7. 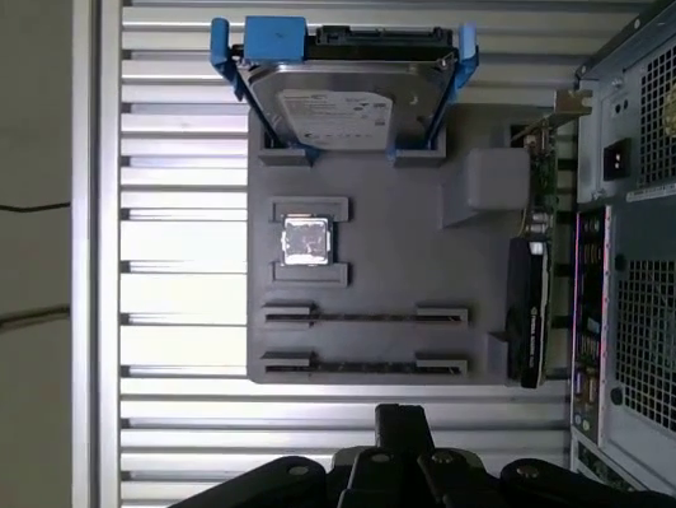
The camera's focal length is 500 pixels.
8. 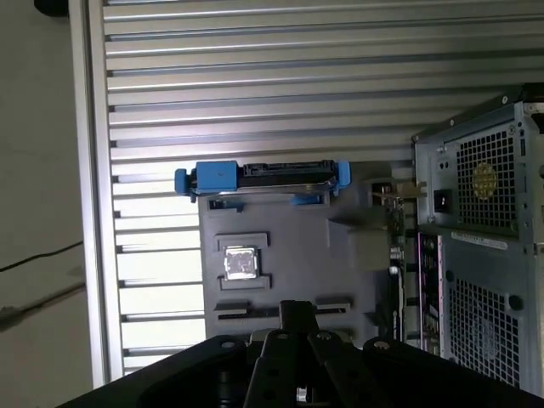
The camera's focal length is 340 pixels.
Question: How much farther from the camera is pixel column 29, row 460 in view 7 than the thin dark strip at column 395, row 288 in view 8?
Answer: 35.9 in

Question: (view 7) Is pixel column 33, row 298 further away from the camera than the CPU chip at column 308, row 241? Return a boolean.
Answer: true

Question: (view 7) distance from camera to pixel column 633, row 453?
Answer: 10.7 in

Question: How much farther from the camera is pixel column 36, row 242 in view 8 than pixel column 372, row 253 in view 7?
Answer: 32.1 in

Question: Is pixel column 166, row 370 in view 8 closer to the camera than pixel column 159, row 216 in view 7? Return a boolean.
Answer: true

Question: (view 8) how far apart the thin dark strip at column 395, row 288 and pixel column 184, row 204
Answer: 9.3 in

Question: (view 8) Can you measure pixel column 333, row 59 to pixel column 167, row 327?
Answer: 14.0 in

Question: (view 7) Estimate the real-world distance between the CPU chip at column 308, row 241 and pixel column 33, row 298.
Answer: 43.6 in

